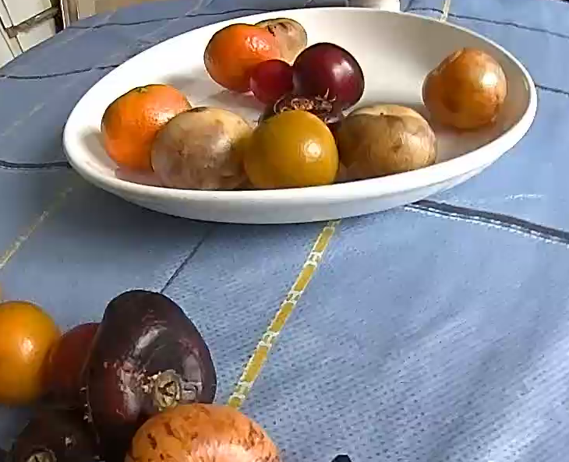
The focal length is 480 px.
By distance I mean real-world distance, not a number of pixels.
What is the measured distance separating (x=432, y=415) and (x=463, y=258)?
0.07 meters

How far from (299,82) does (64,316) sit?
169mm

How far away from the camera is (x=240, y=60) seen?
280mm

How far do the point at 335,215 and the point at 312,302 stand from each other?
33mm

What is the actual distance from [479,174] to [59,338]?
198 mm

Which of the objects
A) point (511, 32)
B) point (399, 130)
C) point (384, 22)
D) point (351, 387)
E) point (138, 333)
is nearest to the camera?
point (138, 333)

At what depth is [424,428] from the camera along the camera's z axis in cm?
13.1

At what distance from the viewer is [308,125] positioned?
0.19m

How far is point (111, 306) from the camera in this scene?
0.427 feet

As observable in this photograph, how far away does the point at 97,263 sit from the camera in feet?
0.68

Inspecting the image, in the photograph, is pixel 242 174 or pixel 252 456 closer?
pixel 252 456

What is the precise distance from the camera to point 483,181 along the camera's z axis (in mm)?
217

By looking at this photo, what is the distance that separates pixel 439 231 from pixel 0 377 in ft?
0.58

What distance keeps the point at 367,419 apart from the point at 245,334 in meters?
0.05

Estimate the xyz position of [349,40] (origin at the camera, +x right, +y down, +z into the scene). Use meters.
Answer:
(0.051, -0.144, 0.340)

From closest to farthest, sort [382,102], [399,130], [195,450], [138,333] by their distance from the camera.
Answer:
[195,450] < [138,333] < [399,130] < [382,102]

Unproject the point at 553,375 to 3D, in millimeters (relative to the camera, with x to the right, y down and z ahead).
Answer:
(91, 42, 137)

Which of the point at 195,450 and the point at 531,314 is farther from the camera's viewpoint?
the point at 531,314

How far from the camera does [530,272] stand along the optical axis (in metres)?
0.17

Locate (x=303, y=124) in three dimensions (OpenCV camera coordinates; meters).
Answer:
(0.008, -0.042, 0.186)

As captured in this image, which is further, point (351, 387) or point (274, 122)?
point (274, 122)

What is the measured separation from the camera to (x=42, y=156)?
312 mm

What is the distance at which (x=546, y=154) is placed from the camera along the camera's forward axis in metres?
0.23
